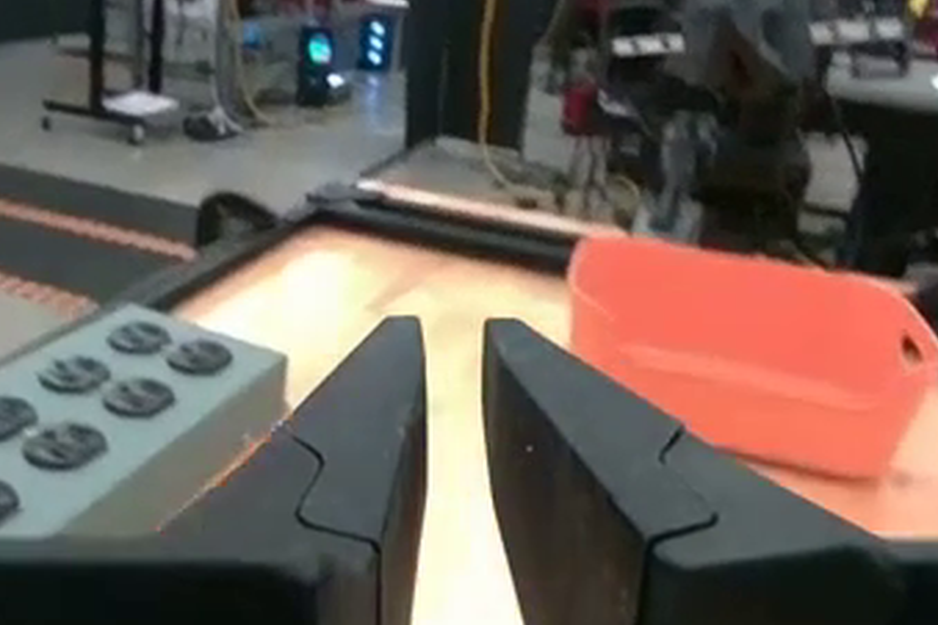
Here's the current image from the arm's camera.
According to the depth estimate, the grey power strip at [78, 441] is 38.4 centimeters from the camera.
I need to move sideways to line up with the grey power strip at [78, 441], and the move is 14.5 centimeters to the left.
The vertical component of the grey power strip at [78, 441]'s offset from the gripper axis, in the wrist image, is 17.4 centimeters down.
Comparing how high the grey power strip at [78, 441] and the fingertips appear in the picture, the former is lower.
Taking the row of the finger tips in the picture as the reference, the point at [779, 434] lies below it.
